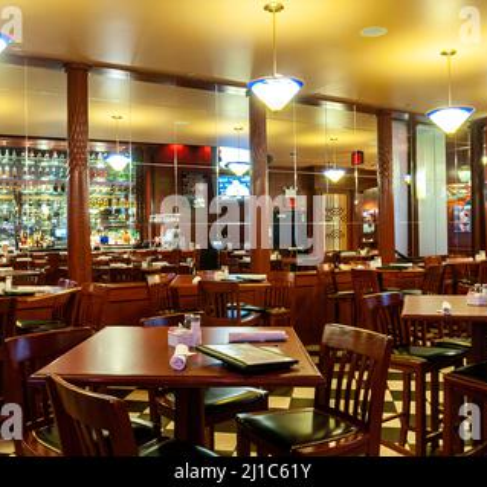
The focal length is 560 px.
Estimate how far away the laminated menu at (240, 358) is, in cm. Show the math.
Opposite edges: (196, 348), (297, 362)
Physical size ≈ 38.4 cm
Size in pixels = sqrt((297 - 196)^2 + (362 - 348)^2) = 102 px
Depth = focal length * physical size / size in pixels = 560 * 38.4 / 102 = 210.8 cm
